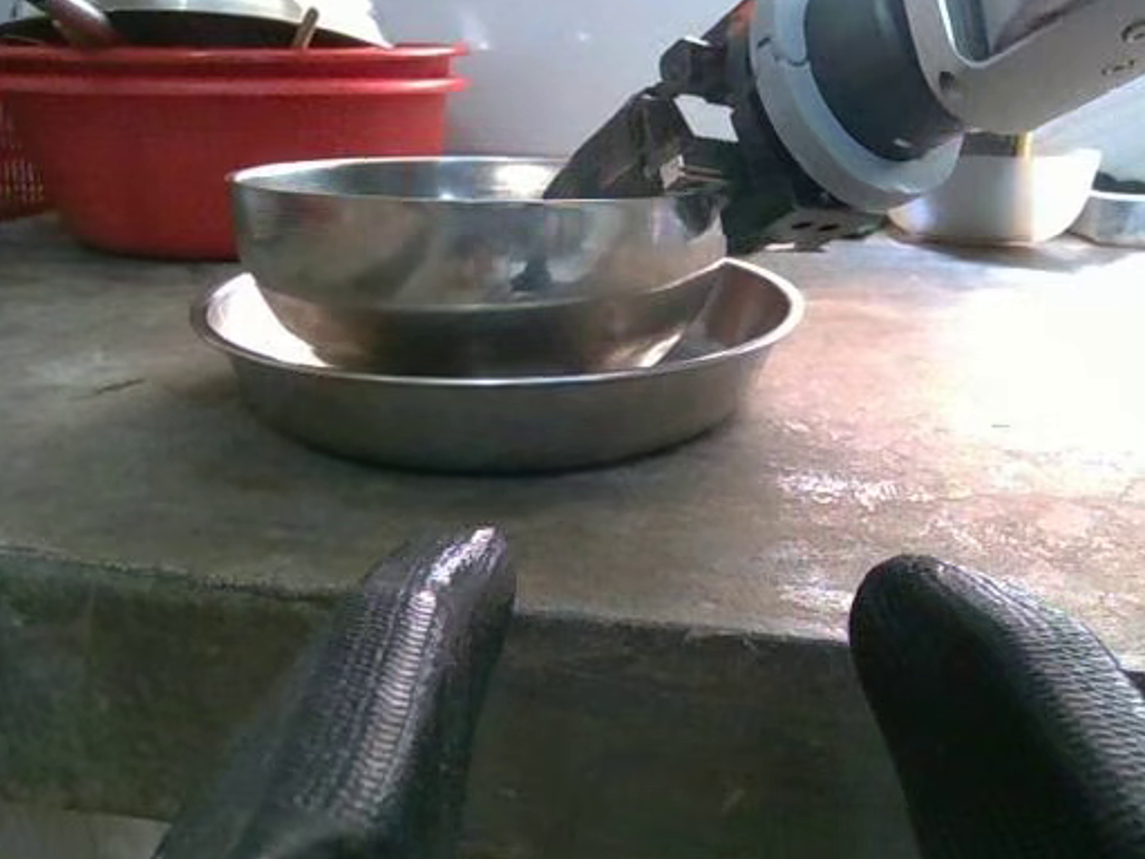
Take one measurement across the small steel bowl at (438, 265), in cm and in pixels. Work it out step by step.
Real size ≈ 11.9 cm
Opposite edges: (247, 265), (710, 265)
Apparent size = 710 − 247 = 463 px
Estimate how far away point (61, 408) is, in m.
0.277
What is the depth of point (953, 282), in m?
0.471
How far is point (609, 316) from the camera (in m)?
0.227
